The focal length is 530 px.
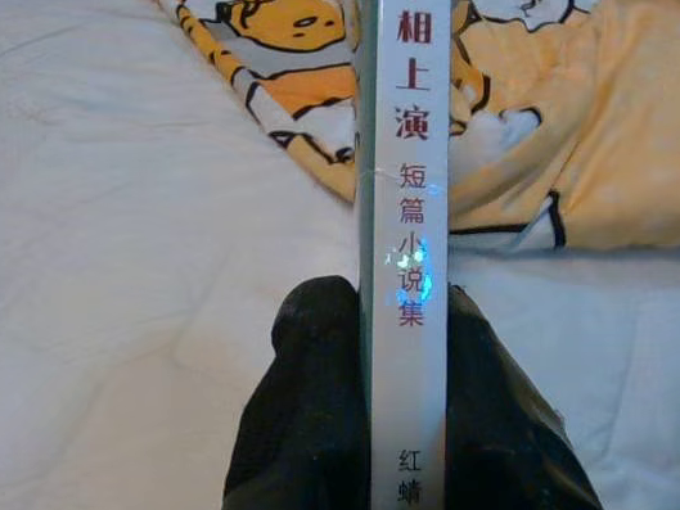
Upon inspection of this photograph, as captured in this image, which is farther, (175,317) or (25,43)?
(25,43)

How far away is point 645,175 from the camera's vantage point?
0.290 metres

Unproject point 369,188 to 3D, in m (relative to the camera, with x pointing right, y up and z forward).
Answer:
(0.004, 0.009, 0.070)

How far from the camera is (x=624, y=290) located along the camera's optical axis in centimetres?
29.6

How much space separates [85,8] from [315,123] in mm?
333

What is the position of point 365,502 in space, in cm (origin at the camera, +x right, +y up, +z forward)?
(0.3, -2.9, 6.1)

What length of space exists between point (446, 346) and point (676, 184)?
0.281 meters

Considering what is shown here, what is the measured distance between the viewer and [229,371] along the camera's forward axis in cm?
27.5

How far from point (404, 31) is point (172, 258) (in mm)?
280

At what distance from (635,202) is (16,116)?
1.506 feet

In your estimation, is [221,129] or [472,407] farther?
[221,129]

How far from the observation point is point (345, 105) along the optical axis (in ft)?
1.326

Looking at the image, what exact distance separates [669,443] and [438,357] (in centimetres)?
27.9

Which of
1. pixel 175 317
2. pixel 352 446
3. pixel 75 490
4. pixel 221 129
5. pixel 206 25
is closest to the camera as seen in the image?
pixel 352 446

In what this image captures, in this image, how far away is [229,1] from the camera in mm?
517

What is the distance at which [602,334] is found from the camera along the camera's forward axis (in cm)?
28.6

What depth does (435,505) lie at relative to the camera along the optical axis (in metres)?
0.063

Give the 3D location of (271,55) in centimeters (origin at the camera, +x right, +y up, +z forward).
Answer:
(-5.8, 17.0, 45.5)

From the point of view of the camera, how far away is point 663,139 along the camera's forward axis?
0.296 meters

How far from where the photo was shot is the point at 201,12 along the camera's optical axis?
20.00 inches

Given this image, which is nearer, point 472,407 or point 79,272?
point 472,407

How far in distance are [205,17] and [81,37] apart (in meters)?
0.124

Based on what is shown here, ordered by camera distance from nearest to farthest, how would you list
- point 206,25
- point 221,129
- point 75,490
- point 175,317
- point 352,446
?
point 352,446 → point 75,490 → point 175,317 → point 221,129 → point 206,25
